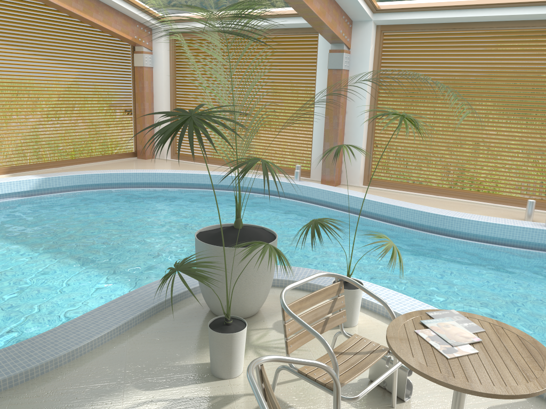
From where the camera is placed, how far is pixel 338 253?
6.16 metres

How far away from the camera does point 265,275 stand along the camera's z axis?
364 cm

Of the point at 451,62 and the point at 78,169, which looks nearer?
the point at 451,62

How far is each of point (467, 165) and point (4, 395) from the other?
15708 millimetres

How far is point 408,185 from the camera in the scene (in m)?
8.95

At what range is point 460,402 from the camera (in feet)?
6.95

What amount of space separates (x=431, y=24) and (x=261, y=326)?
673 cm

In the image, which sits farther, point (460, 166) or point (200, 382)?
point (460, 166)

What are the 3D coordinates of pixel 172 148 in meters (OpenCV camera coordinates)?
(-2.50, -1.38, 11.74)

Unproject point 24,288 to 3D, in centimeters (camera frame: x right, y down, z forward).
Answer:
(-250, 85, 476)

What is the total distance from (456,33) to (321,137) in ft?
9.86

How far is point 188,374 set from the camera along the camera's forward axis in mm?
3011

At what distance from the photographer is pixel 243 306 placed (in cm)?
364

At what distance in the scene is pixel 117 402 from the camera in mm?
2719

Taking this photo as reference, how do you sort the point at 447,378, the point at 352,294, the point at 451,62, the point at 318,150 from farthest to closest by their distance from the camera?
the point at 318,150 → the point at 451,62 → the point at 352,294 → the point at 447,378

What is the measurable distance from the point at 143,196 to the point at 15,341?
17.3 ft

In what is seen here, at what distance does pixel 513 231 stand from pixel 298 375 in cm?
527

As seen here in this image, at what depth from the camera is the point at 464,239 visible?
6.98 metres

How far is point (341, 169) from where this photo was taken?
930 centimetres

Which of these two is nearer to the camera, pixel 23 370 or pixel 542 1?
pixel 23 370

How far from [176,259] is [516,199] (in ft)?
19.2

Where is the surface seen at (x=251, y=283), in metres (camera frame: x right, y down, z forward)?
(-0.16, 0.60, 3.57)

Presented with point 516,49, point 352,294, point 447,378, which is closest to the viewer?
point 447,378
